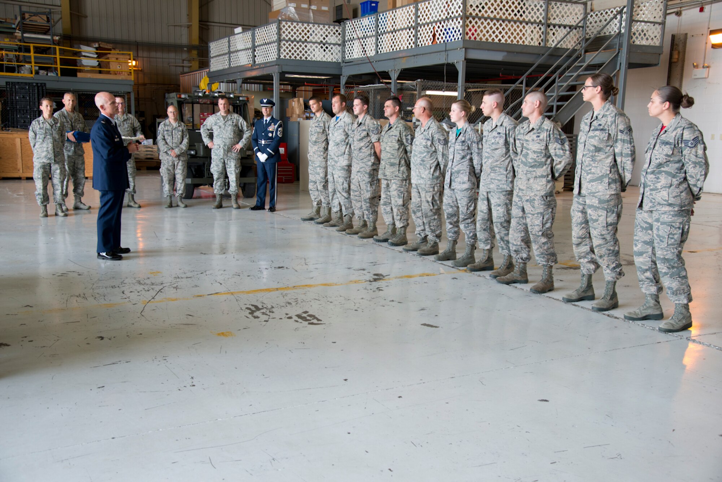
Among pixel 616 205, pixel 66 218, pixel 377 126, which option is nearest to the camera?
pixel 616 205

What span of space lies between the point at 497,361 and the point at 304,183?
11202mm

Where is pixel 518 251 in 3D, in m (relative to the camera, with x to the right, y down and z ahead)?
(1.43, 0.10, 5.31)

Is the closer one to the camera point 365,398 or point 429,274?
point 365,398

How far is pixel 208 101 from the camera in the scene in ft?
40.0

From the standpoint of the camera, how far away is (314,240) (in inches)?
293

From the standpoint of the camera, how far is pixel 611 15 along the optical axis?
456 inches

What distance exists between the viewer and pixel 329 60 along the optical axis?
14.1m

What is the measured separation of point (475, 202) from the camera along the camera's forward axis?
596cm

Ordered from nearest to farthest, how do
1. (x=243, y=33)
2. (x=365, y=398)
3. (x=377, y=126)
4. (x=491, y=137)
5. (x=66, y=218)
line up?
(x=365, y=398) → (x=491, y=137) → (x=377, y=126) → (x=66, y=218) → (x=243, y=33)

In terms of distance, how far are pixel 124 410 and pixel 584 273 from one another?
3.65 metres

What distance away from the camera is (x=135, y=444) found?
8.33 ft

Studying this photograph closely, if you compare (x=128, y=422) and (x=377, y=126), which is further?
(x=377, y=126)

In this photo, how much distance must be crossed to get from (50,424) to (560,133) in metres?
4.16

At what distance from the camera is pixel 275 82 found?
1427cm

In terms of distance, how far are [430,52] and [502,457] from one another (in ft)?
32.5

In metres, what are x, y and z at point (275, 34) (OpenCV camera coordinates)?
(-2.03, -4.91, 13.89)

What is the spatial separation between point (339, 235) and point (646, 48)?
8072mm

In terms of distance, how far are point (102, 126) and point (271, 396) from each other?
406 centimetres

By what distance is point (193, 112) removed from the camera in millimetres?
11922

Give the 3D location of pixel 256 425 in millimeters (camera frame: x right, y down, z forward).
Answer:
(-485, 860, 2711)

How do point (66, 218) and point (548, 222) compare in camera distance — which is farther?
point (66, 218)

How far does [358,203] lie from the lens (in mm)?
7809
